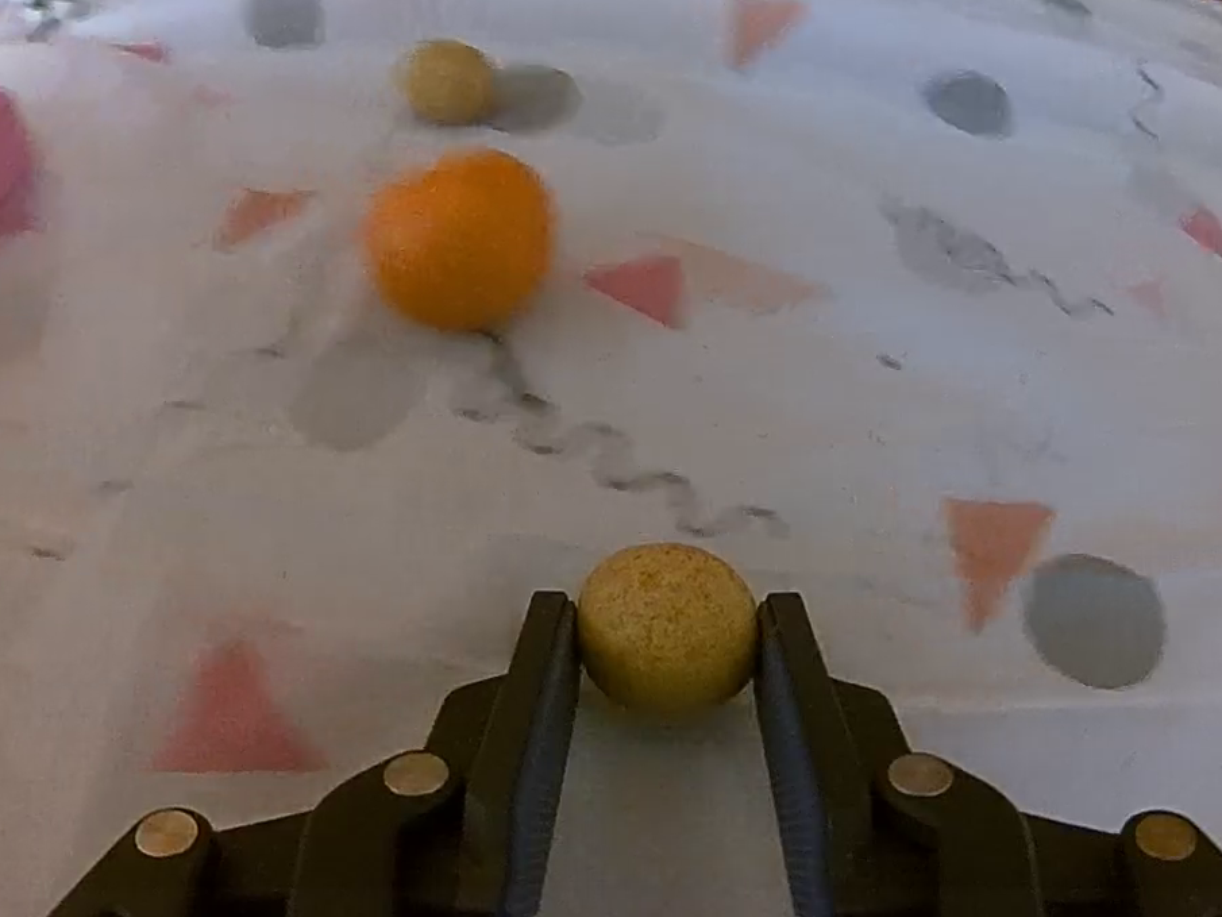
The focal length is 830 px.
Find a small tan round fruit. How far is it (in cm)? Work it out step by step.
Pixel: (667, 627)
Endpoints: (577, 631), (758, 631)
Size in the image = 758 - 577 = 181 px
Physical size ~ 2.5 cm
Distance from the camera = focal length * physical size / size in the image = 830 * 2.5 / 181 = 11.5 cm
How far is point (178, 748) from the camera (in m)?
0.107
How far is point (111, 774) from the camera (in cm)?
10.2
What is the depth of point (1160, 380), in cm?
17.8
